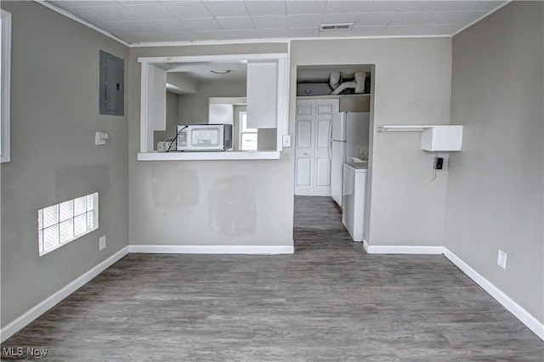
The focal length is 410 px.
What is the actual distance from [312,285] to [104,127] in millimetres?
2331

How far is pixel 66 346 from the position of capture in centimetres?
243

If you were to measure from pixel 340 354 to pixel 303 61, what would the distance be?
2.87m

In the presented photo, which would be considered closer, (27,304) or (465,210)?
(27,304)

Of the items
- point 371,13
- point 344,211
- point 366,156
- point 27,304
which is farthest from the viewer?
point 366,156

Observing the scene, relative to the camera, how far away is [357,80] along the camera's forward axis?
23.2ft

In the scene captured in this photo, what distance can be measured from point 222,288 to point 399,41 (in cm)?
292

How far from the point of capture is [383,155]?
4.27 metres

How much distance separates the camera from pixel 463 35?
3.82 metres

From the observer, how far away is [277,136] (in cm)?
427

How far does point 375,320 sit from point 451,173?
1.98 meters

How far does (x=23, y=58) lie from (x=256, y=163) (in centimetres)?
229

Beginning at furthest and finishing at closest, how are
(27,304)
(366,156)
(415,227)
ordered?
(366,156) > (415,227) > (27,304)

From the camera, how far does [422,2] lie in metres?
3.05

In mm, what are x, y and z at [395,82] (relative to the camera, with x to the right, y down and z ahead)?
(1246, -989, 4172)

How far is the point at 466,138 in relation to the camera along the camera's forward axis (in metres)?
3.78

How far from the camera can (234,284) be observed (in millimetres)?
3490

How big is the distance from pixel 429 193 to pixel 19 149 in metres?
3.62

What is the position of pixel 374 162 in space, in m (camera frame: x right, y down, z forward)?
(1.06, -0.19, 4.29)

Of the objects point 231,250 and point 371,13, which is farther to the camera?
point 231,250

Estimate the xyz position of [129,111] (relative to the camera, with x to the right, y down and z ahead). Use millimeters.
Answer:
(-1472, -716, 4281)

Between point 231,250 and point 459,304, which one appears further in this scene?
point 231,250

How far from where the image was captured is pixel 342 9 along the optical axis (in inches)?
126
